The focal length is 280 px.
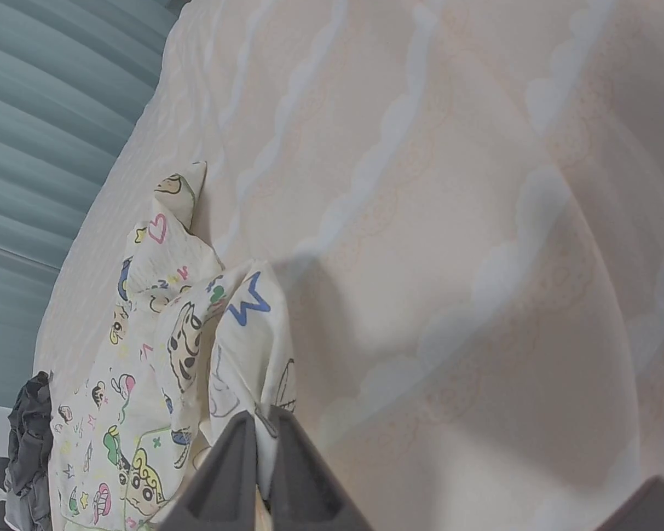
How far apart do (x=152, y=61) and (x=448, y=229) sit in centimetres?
153.5

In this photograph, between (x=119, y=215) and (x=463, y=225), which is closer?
(x=463, y=225)

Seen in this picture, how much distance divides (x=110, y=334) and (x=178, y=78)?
0.412 m

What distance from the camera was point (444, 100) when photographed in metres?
0.112

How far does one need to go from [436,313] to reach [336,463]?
7.5 cm

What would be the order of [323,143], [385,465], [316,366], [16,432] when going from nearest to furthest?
[385,465]
[316,366]
[323,143]
[16,432]

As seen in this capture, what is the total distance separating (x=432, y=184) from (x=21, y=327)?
235.0 cm

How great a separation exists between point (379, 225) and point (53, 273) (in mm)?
1881

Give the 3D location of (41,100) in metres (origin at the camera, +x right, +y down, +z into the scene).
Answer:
(-1.229, -0.767, 0.706)

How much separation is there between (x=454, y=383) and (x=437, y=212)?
0.214 feet

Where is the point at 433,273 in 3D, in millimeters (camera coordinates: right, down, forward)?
(40, 3, 113)

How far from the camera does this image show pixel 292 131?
6.72 inches

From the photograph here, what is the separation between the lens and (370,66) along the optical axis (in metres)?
0.138

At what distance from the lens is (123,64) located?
34.84 inches

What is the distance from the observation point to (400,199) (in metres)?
0.127

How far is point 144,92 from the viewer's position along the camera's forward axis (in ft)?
3.334

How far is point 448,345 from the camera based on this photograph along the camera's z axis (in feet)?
0.337

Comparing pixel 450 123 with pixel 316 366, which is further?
pixel 316 366

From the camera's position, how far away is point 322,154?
0.156 m

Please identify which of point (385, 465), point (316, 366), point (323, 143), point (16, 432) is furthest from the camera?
point (16, 432)

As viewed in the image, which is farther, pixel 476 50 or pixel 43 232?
pixel 43 232

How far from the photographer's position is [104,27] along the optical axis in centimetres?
73.3

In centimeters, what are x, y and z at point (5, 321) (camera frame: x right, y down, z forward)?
(-207.1, 38.7, 103.0)
